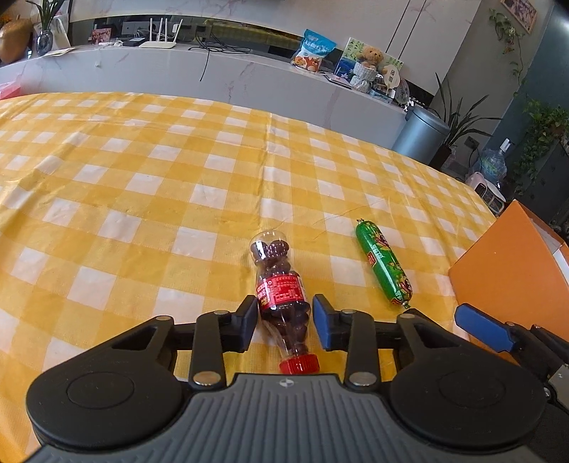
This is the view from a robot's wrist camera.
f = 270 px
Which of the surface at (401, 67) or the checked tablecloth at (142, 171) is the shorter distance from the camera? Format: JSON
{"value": "checked tablecloth at (142, 171)"}
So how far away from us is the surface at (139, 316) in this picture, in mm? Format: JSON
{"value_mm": 135}
